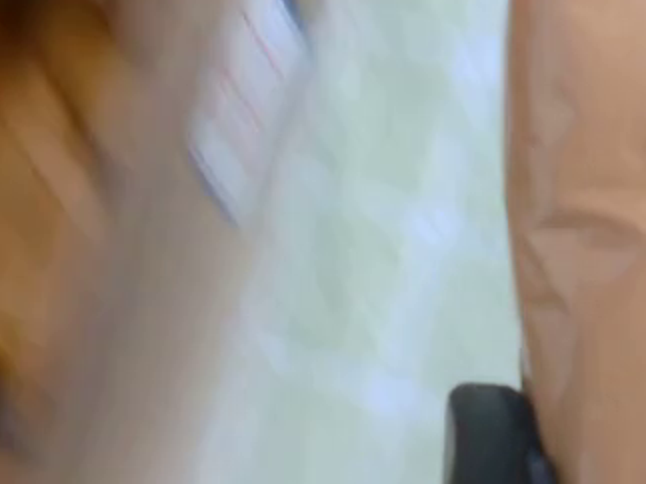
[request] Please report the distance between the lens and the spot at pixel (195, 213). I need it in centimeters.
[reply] About 38.9 cm
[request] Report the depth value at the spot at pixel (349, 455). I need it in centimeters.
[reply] About 37.7 cm
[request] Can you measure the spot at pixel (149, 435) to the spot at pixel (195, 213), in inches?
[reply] About 2.8 in
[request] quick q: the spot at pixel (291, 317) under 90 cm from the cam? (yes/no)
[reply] Yes
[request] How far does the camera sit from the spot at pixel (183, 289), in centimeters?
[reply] About 38.4 cm
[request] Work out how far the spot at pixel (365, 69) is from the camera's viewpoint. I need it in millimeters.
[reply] About 399 mm
